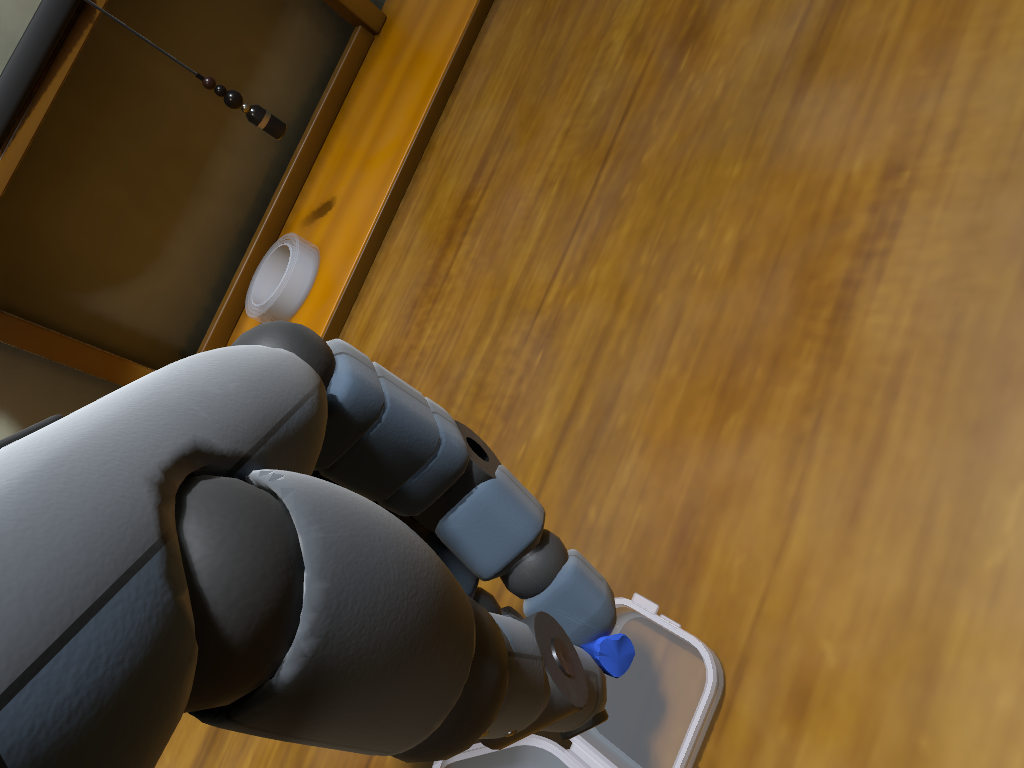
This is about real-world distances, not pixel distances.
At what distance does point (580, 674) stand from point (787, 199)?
137 mm

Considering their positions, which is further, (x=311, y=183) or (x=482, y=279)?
(x=311, y=183)

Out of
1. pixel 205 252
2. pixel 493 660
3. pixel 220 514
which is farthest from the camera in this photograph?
pixel 205 252

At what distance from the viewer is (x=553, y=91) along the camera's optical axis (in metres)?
0.30

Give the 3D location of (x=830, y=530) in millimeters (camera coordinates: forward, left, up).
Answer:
(153, -68, -31)

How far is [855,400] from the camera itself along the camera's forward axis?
16.0cm

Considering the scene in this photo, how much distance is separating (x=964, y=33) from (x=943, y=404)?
0.10 meters

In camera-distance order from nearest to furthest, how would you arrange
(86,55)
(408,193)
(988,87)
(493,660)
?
1. (493,660)
2. (988,87)
3. (408,193)
4. (86,55)

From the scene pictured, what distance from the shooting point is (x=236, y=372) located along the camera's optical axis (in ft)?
0.30

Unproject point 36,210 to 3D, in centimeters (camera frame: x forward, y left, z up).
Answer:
(37.7, 25.0, 9.1)

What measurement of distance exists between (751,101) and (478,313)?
118 millimetres

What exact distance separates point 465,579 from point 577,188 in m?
0.17

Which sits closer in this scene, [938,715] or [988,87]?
[938,715]

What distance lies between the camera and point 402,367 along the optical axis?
29.8cm

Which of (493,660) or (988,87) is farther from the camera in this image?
(988,87)

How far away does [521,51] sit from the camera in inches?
13.05

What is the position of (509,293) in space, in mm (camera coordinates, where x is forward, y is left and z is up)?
(266, 1, 34)

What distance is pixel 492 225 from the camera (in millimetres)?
292

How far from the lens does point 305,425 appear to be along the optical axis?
95 mm

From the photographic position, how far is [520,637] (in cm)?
11.2

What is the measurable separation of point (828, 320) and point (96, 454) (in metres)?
0.16

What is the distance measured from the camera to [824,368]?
168 mm

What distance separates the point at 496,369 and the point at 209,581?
19.2 cm
